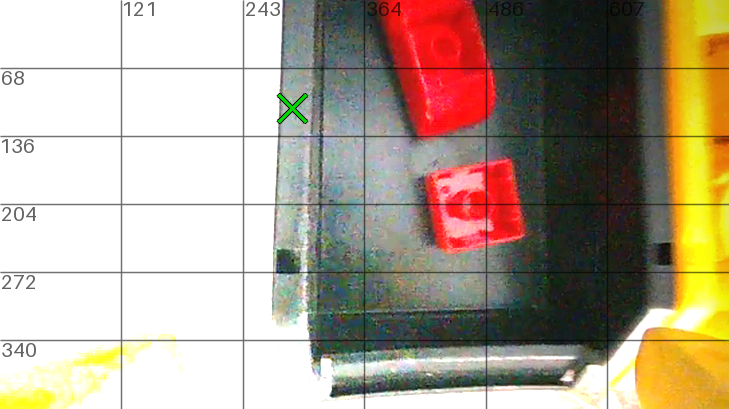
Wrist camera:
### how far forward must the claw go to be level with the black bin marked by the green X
Around 7.1 cm

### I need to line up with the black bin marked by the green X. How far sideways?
Left by 3.2 cm

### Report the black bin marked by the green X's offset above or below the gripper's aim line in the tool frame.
Up by 2.1 cm

